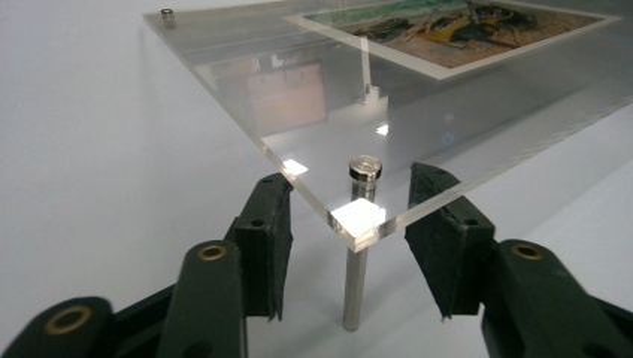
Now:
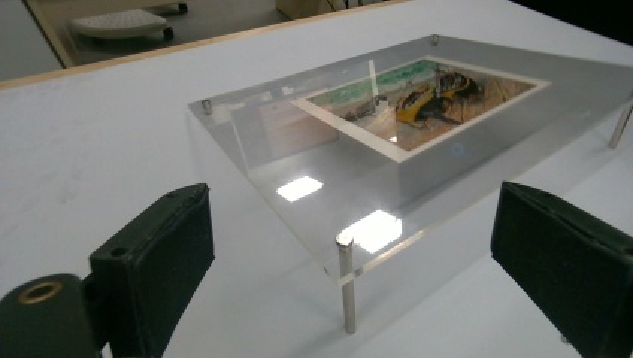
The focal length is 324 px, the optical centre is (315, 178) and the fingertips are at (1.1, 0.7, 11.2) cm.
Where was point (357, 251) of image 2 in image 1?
[384, 194]
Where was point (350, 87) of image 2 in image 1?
[358, 9]
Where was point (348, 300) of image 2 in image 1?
[354, 280]
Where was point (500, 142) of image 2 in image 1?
[574, 78]
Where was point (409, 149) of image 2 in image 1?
[452, 67]
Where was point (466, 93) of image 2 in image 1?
[513, 21]
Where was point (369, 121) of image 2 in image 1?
[388, 38]
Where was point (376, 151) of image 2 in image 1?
[404, 66]
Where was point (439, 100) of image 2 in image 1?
[479, 25]
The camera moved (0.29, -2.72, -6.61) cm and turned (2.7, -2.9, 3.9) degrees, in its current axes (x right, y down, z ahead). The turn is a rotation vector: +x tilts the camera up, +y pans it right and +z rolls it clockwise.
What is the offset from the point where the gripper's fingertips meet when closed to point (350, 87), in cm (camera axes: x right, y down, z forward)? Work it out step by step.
Same point in image 1: (358, 9)
Lens distortion: small
Corrected for the turn = (358, 9) rotated by (-2.7, 2.9, -3.9) degrees = (363, 24)
Disparity in y = 24 - 87 = -63 px
Pixels from centre = 24 - 178 = -154 px
Depth = (focal length · move down - pixels from centre · move ahead) / disparity = (324 · (-2.72) - (-154) · (-6.61)) / (-63) = (-881.28 - 1017.94) / (-63) = -1899.22 / (-63) = 30.1 cm
Right of the camera = (x - centre x) · depth / focal length = (350 - 315) · 30.1 / 324 = 3.3 cm
Down from the camera = (y - centre y) · depth / focal length = (87 - 178) · 30.1 / 324 = -8.5 cm
Offset = (right, down, depth) - fingertips = (3.3, -8.5, 30.1) - (1.1, 0.7, 11.2) = (2.2, -9.2, 18.9) cm
Between the fingers? no
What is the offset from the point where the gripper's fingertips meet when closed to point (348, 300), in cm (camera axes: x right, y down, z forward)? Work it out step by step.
Same point in image 1: (354, 280)
Lens distortion: small
Corrected for the turn = (354, 280) rotated by (-2.7, 2.9, -3.9) degrees = (379, 294)
Disparity in x = 379 - 348 = 31 px
Pixels from centre = 379 - 315 = 64 px
Depth = (focal length · move right - pixels from centre · move ahead) / disparity = (324 · 0.29 - 64 · (-6.61)) / 31 = (93.96 - (-423.04)) / 31 = 517 / 31 = 16.7 cm
Right of the camera = (x - centre x) · depth / focal length = (348 - 315) · 16.7 / 324 = 1.7 cm
Down from the camera = (y - centre y) · depth / focal length = (300 - 178) · 16.7 / 324 = 6.3 cm
Offset = (right, down, depth) - fingertips = (1.7, 6.3, 16.7) - (1.1, 0.7, 11.2) = (0.6, 5.6, 5.5) cm
Between the fingers? no
